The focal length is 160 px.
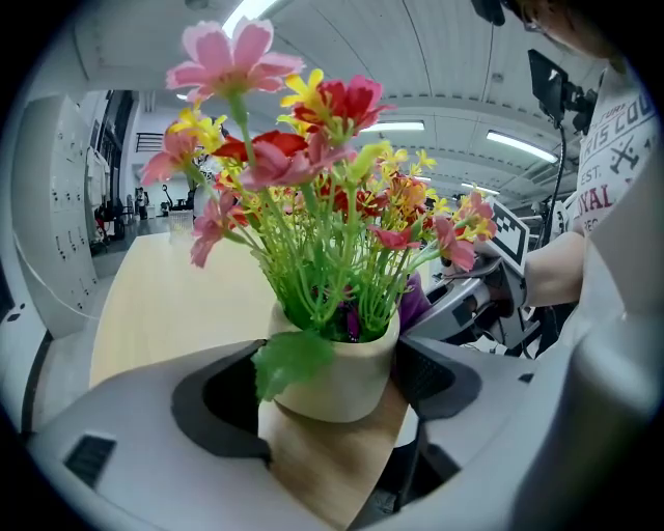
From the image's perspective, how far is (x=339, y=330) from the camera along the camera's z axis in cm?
10.1

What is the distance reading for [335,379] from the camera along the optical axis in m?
0.081

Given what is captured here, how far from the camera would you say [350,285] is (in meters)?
0.102

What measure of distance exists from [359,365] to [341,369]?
0.43 inches

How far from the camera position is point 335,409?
8.5cm

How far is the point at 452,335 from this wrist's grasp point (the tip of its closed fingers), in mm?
115

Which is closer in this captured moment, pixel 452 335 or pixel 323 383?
pixel 323 383

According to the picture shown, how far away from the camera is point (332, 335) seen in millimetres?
99

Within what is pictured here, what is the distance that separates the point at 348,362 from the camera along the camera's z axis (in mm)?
81

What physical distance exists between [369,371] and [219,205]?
14.5cm

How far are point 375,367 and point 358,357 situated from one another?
0.057 ft

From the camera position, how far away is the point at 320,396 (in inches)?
3.24

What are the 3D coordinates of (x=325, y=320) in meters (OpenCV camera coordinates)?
(-0.005, 0.037, 0.099)

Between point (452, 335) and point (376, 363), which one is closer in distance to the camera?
point (376, 363)

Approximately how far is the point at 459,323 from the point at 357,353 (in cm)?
11.8

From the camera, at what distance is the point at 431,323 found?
13.3 centimetres

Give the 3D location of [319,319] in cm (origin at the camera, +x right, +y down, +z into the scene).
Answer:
(-0.9, 3.6, 9.9)

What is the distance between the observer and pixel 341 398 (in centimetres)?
8.4

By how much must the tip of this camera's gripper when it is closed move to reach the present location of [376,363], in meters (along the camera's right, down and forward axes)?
(0.019, 0.008, -0.023)

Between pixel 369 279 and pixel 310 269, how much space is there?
0.039 meters

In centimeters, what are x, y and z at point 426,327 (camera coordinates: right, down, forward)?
(9.2, 6.0, 13.4)
